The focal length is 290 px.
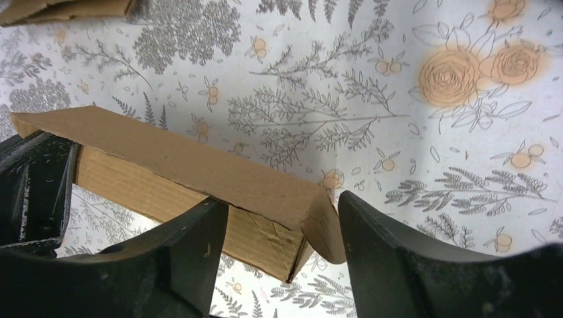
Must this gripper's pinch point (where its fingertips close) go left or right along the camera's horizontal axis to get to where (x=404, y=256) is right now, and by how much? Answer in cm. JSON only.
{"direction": "right", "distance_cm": 3.0}

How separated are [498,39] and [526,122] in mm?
61

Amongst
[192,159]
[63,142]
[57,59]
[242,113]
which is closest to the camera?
[192,159]

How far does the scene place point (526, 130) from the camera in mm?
199

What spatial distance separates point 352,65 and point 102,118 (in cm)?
18.5

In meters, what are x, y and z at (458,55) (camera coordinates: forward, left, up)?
(0.206, -0.126, 0.077)

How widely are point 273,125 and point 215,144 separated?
62 mm

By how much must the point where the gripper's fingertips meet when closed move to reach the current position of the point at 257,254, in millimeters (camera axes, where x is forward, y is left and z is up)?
(14, 15, -34)

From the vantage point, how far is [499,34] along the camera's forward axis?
19.7cm

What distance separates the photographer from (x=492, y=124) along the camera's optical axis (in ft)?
0.672

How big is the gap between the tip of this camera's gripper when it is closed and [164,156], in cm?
7.1

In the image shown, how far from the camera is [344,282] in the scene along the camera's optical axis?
25.3 centimetres

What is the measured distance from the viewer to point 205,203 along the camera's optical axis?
126 mm

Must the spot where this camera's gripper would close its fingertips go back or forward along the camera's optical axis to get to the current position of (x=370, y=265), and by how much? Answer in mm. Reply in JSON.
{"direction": "back", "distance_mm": 54}

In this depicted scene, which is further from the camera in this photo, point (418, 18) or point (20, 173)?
point (418, 18)

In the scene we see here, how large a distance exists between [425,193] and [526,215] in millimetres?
69

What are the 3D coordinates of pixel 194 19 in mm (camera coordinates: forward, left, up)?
(267, 84, 134)

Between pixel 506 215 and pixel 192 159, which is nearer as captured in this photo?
pixel 192 159

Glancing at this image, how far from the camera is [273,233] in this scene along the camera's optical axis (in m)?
0.161

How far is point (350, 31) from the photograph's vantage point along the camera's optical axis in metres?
0.227

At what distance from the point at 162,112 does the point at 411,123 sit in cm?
23.3

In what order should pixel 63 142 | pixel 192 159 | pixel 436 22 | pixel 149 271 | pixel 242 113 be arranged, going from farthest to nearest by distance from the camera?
pixel 242 113
pixel 436 22
pixel 63 142
pixel 192 159
pixel 149 271

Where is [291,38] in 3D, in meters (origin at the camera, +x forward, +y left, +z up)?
(0.242, -0.006, 0.105)

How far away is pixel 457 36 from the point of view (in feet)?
0.673

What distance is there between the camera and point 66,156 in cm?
19.1

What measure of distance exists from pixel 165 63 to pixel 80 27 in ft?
0.395

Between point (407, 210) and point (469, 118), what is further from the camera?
point (407, 210)
